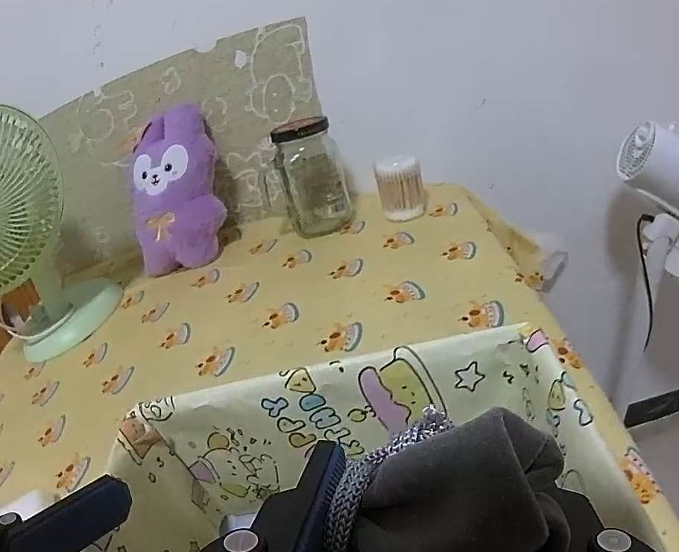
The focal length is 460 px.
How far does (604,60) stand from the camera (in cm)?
56.2

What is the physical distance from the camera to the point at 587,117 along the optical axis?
1.994 ft

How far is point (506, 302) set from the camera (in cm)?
36.7

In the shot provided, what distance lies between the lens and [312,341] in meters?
0.39

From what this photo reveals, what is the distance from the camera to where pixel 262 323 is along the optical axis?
43.2 cm

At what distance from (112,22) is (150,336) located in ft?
1.51

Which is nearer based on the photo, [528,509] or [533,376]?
[528,509]

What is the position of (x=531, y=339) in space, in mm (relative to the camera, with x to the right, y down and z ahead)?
(80, 26, 179)

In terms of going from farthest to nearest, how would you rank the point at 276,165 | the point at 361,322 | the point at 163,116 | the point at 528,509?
the point at 163,116 > the point at 276,165 > the point at 361,322 > the point at 528,509

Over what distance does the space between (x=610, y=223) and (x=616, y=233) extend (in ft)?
0.09

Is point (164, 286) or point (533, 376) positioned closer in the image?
point (533, 376)

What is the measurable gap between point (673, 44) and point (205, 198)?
0.75 m

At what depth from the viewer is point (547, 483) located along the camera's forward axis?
79 mm

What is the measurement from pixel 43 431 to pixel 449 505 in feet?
1.49

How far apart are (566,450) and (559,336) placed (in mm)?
201

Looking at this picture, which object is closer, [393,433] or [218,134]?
[393,433]

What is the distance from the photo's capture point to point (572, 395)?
14.5 cm

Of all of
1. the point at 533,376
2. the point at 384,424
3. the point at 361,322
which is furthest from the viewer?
the point at 361,322

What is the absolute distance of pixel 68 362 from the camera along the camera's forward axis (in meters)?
0.48

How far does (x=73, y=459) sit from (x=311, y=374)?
0.28 meters

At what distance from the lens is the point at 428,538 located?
70 mm

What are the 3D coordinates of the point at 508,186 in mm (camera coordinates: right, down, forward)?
(254, -144, 666)

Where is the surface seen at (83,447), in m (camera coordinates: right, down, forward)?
(-0.231, 0.137, 0.338)
